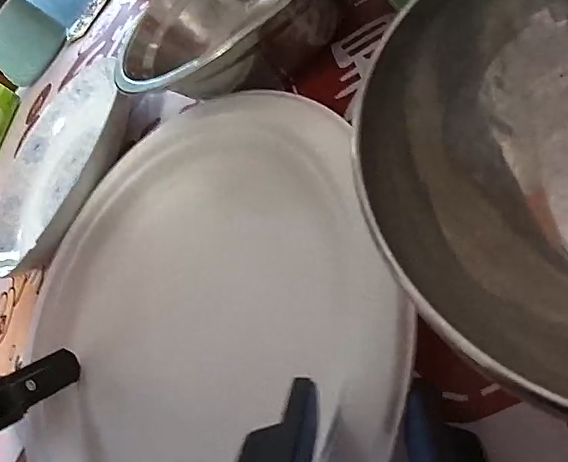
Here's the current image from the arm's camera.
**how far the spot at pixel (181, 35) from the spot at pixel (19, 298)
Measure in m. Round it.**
Roughly 0.23 metres in a straight line.

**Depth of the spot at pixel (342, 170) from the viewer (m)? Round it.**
Its depth is about 0.15 metres.

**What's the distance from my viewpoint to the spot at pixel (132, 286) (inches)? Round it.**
9 inches from the camera.

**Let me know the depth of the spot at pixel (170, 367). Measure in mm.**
Depth: 177 millimetres.

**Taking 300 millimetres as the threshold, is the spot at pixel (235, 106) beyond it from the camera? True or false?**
false

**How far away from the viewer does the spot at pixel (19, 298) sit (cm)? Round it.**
31 centimetres or so.

